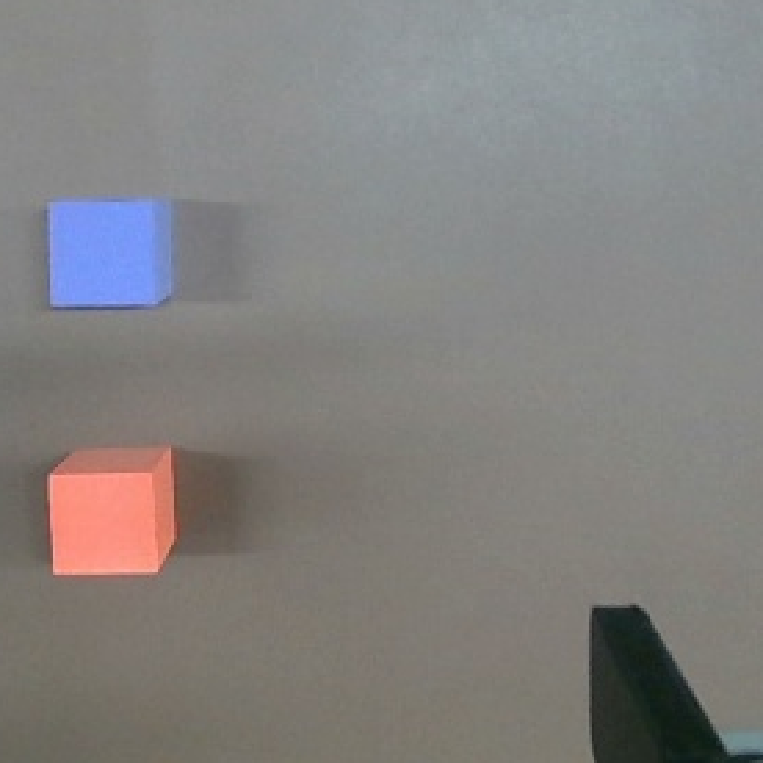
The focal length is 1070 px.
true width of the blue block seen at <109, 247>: 7 centimeters
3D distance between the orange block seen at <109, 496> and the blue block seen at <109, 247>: 14 centimeters
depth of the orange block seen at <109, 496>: 62 centimeters
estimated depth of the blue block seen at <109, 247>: 60 centimeters
